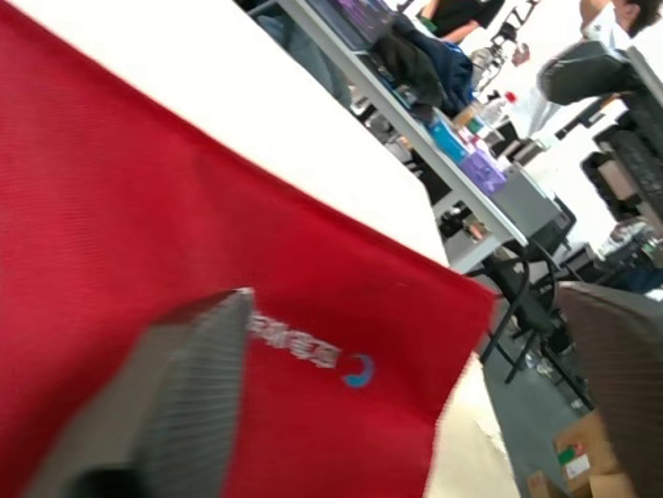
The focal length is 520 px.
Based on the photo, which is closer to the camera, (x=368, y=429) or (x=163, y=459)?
(x=163, y=459)

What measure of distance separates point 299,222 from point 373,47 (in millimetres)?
1108

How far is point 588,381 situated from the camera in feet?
0.302

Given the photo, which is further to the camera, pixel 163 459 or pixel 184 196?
pixel 184 196

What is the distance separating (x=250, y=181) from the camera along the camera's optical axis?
0.388ft

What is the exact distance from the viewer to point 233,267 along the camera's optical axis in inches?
4.61

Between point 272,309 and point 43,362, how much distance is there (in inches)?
1.93

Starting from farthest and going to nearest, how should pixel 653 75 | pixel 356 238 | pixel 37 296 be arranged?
pixel 653 75 → pixel 356 238 → pixel 37 296

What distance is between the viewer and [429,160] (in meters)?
1.081

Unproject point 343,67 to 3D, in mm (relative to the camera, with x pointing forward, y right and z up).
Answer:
(1045, 24, 367)

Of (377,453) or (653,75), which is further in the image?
(653,75)

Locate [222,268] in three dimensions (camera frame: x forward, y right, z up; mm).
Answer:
(115, -24, -4)

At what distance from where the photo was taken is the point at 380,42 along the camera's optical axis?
1133mm

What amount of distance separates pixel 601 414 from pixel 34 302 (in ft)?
0.326

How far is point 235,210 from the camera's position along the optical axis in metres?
0.118

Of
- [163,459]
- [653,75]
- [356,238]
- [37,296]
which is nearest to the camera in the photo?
[163,459]

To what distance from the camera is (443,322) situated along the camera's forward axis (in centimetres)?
13.0

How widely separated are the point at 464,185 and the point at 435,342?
3.250 ft

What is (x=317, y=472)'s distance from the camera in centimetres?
11.1

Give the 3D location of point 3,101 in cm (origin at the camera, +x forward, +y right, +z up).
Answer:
(10.0, -6.2, 2.8)

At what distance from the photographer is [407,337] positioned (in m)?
0.130

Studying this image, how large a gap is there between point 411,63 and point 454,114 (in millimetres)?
176

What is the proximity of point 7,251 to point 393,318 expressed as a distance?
0.082m
